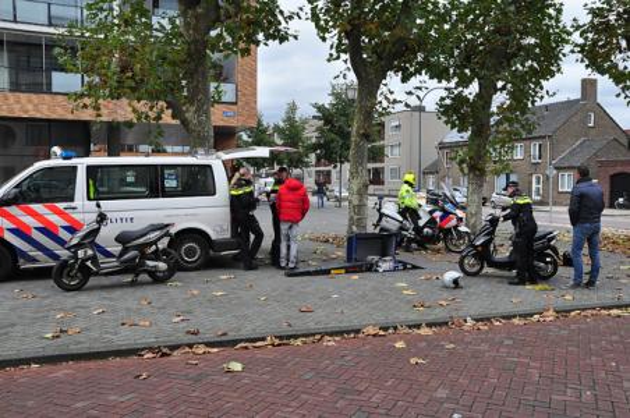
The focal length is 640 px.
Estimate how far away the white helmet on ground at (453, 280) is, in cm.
919.5
